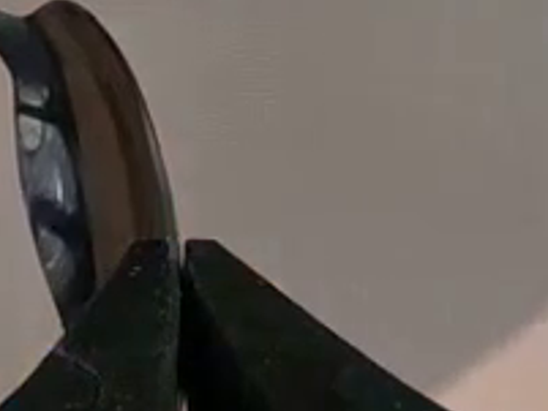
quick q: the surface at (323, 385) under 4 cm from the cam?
No
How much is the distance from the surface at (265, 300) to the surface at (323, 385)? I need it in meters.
Approximately 0.018 m.
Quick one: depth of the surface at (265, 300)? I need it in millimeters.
It's about 89 mm away.
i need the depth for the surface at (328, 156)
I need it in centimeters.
It's 22.4 cm away.
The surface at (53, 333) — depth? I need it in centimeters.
The surface at (53, 333) sits about 23.5 cm away.
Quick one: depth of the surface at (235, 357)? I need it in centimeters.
It's about 7.7 cm away.
